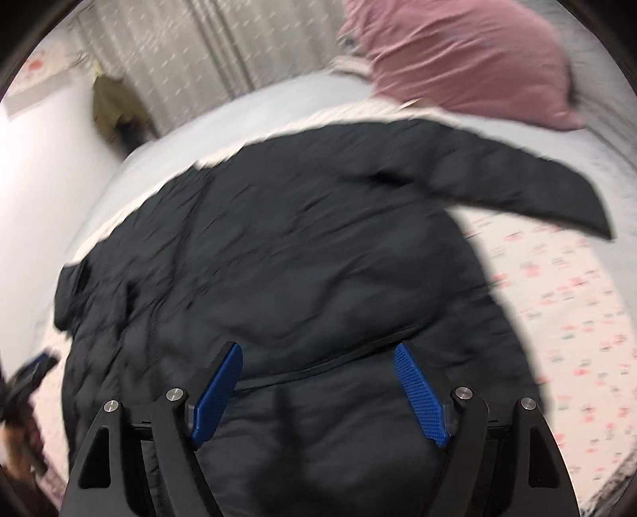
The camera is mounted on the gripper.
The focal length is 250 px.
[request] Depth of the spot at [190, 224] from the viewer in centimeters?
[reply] 32.2 centimetres.
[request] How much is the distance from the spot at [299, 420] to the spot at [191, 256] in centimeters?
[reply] 23.3 centimetres.
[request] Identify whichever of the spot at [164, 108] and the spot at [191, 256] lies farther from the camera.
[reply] The spot at [164, 108].
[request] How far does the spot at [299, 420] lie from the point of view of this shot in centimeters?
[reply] 13.5 centimetres.
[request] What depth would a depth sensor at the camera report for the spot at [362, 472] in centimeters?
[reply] 10.1 centimetres.
